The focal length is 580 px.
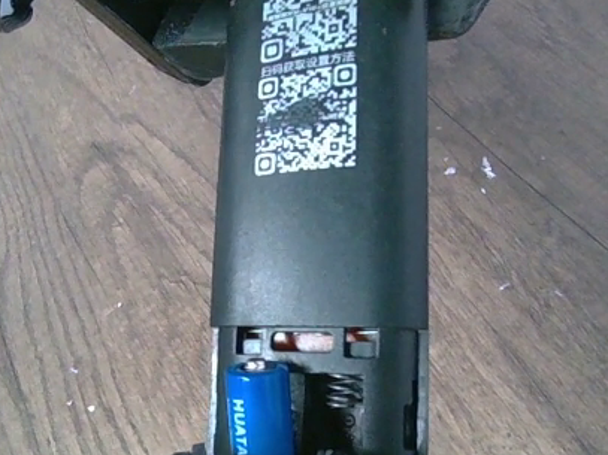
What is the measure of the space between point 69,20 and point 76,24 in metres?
0.012

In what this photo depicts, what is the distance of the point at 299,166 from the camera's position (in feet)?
0.326

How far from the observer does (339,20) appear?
104 mm

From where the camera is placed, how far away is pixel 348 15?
0.339ft

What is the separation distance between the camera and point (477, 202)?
1.036ft

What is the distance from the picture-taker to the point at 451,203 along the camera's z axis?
0.318 m

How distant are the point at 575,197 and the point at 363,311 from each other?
25.5cm

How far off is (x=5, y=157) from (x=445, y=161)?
0.300m

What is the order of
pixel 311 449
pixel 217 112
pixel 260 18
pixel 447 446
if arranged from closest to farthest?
pixel 311 449, pixel 260 18, pixel 447 446, pixel 217 112

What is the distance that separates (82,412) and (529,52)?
329 mm

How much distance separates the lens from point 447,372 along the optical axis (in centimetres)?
26.9

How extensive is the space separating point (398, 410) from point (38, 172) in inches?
14.48

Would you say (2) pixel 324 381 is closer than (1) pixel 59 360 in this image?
Yes

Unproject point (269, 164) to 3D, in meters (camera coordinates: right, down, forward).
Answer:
(-0.006, -0.011, 0.101)

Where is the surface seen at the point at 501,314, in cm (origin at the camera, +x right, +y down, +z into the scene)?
(9.4, 4.1, 27.9)

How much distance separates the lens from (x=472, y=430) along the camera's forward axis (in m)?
0.253

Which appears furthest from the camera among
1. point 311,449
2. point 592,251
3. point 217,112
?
point 217,112

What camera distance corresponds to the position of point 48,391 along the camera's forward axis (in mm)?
300

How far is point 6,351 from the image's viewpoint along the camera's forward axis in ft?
1.047

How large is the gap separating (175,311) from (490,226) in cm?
17.2

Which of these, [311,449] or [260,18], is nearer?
[311,449]

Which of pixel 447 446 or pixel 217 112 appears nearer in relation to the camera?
pixel 447 446

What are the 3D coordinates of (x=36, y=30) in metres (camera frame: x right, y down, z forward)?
(-0.221, -0.162, 0.482)
